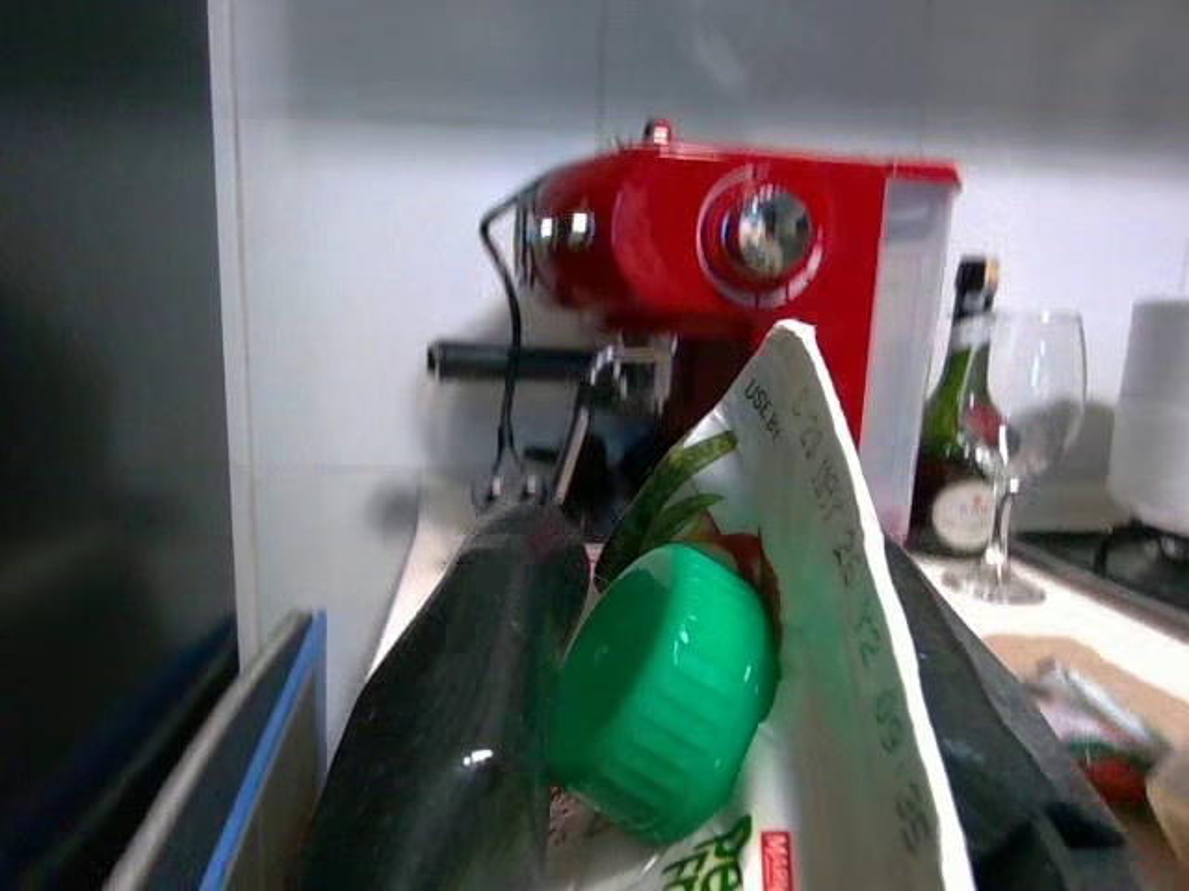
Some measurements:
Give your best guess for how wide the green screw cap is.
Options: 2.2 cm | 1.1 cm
2.2 cm
